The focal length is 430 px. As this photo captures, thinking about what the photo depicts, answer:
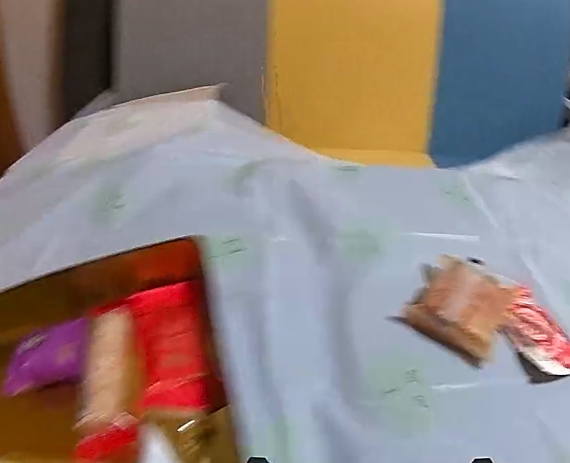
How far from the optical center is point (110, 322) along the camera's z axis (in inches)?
10.93

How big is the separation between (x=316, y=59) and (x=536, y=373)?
84.9 centimetres

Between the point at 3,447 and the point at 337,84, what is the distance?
3.021 feet

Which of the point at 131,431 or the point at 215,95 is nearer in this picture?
the point at 131,431

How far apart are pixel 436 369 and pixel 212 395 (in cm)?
14.8

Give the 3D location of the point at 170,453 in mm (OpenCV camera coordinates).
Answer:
(-65, 111, 200)

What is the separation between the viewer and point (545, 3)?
0.847 m

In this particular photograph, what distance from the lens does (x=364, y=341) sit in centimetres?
28.6

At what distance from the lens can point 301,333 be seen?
0.967 feet

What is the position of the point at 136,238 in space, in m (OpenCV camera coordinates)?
(-0.146, 0.001, 0.406)

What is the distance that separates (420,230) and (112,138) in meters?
0.524

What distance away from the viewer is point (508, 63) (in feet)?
2.968

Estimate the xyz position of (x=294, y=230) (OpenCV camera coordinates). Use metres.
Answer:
(0.008, -0.001, 0.397)

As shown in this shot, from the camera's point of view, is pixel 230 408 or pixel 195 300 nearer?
pixel 230 408

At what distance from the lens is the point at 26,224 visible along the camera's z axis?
46.6 centimetres

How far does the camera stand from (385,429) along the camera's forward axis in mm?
228

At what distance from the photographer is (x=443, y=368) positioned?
10.37 inches

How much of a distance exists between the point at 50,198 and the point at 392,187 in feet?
1.400

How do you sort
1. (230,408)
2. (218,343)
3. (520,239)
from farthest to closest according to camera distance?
(520,239) > (218,343) > (230,408)

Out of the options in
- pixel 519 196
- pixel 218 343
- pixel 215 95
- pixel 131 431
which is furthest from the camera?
pixel 215 95

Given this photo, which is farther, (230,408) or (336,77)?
(336,77)

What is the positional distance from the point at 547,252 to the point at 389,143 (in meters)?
0.667

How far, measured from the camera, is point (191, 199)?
0.453 m
